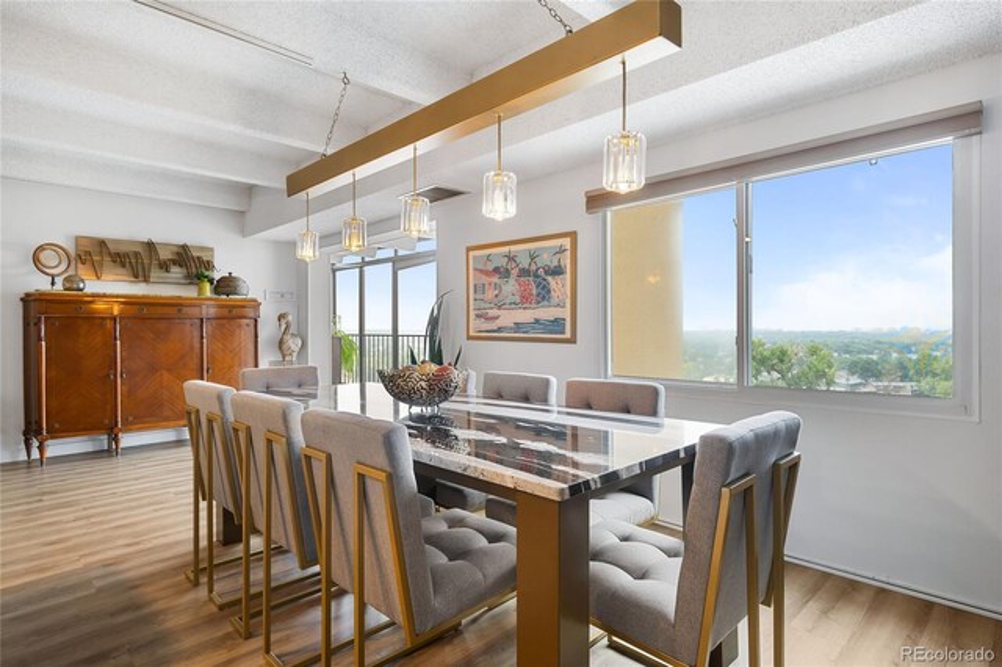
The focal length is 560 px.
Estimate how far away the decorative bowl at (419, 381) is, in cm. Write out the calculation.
Endpoints: (386, 392), (461, 378)
Real size: about 32.0 cm
Size in the image = sqrt((461 - 386)^2 + (392 - 378)^2) = 76 px
Distance = focal length * real size / size in the image = 560 * 32.0 / 76 = 235.8 cm
